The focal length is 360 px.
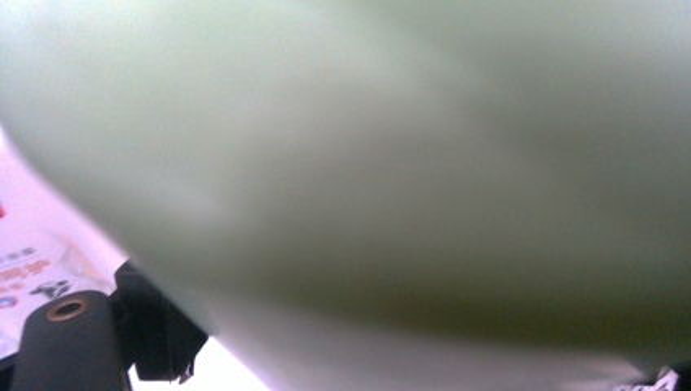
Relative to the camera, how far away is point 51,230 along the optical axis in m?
0.181

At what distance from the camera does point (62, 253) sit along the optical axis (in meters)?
0.193

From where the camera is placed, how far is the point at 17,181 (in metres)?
0.159

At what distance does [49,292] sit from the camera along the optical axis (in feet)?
0.674

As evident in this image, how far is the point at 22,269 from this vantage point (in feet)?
0.610

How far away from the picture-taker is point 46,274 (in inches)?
7.71

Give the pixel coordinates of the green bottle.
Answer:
(391, 163)

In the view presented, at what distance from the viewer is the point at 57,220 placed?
179 millimetres

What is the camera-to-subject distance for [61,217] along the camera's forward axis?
0.591 feet
